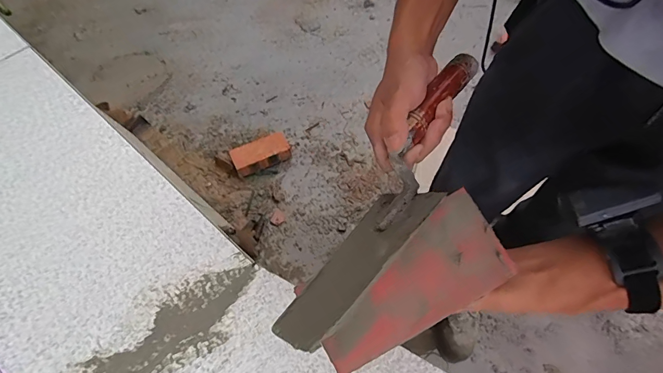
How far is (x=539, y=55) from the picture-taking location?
465mm

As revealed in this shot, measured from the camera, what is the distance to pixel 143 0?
164.9 centimetres

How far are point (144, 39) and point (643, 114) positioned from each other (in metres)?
1.693

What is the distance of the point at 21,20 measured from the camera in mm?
1542

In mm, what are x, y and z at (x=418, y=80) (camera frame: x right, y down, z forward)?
(82, -100, 360)

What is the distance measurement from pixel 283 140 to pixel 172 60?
61.6 centimetres

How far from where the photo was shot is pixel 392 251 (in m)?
0.317

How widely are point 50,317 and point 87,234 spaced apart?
0.364 feet

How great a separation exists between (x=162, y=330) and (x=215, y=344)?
0.224 feet

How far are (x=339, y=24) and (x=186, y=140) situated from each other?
0.827 metres

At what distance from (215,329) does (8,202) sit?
366mm

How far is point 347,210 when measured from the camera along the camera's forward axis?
1258 millimetres

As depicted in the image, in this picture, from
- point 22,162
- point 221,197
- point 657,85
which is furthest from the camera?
point 221,197

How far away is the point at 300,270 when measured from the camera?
44.42 inches

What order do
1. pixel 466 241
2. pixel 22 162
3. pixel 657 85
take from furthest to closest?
pixel 22 162 > pixel 657 85 > pixel 466 241

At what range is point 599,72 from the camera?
1.403ft

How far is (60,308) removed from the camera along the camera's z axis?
480 millimetres

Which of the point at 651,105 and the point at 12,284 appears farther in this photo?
the point at 12,284

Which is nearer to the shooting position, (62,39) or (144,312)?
(144,312)

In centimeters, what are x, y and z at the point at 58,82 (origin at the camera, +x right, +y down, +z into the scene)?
(-47.2, -18.1, 66.0)

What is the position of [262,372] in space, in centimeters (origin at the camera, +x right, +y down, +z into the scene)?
(-8.0, 21.7, 44.5)

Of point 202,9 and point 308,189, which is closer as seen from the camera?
point 308,189

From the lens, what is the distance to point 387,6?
1702 mm
